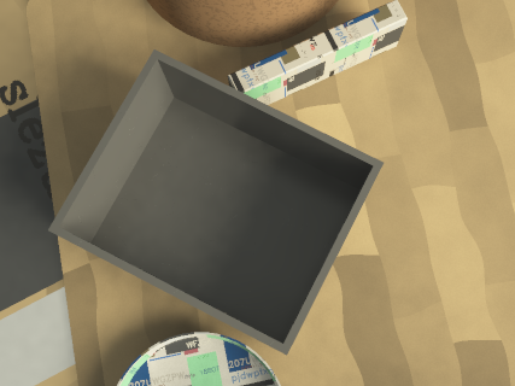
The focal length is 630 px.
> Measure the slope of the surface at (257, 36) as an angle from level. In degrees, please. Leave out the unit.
89
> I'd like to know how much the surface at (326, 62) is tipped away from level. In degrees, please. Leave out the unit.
89
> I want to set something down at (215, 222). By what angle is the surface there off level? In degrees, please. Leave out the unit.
0
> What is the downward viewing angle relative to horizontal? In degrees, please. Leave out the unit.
77
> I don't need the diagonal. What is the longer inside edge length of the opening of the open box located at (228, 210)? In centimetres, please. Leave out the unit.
12.1
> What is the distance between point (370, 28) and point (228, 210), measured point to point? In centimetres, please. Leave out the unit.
12.7
